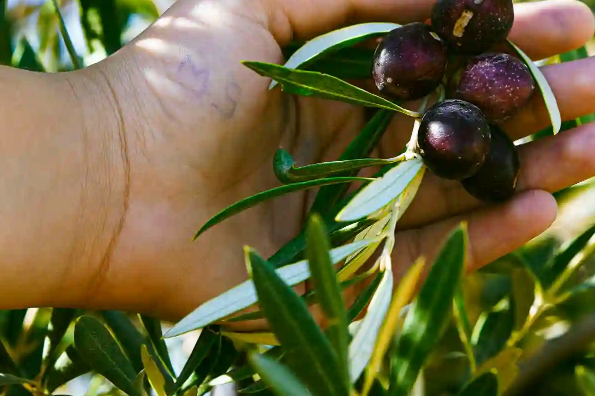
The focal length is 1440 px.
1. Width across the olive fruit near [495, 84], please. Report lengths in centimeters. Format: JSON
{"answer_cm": 1.8}
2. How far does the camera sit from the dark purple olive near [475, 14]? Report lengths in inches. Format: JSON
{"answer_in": 14.8}
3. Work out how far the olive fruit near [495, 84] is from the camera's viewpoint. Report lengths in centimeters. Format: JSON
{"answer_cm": 37.2}
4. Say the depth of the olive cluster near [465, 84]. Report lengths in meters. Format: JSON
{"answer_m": 0.377}
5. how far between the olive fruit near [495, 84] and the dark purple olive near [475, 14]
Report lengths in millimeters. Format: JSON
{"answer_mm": 20}
